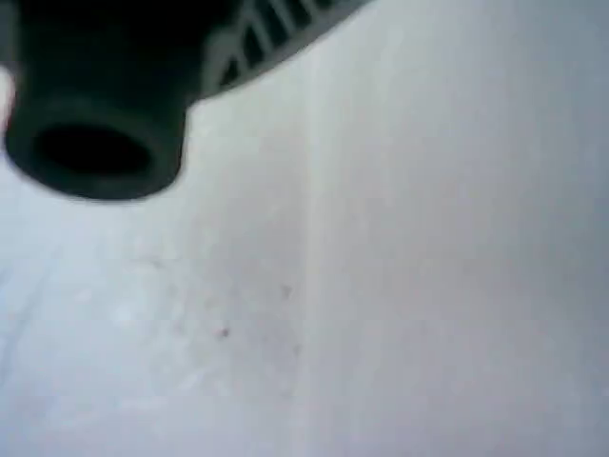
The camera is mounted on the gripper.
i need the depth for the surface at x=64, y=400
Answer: 21.5 cm
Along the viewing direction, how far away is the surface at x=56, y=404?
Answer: 21.5 cm
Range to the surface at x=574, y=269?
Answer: 22.3 cm
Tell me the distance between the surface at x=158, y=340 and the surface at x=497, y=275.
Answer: 17.7 cm
